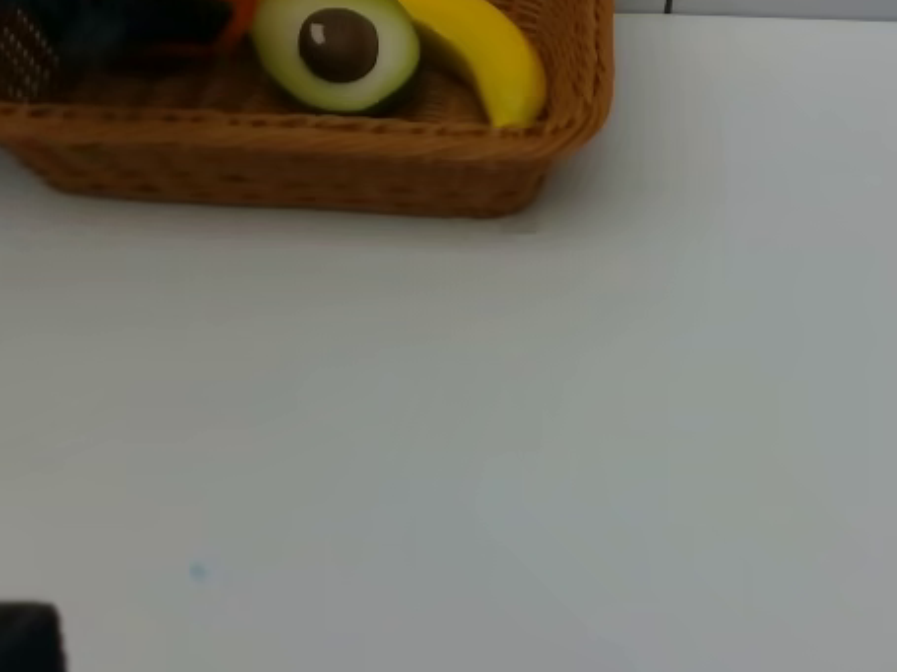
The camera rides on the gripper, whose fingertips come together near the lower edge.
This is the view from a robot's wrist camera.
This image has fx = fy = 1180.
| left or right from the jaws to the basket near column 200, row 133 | left |
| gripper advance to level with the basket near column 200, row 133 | 0.387 m |
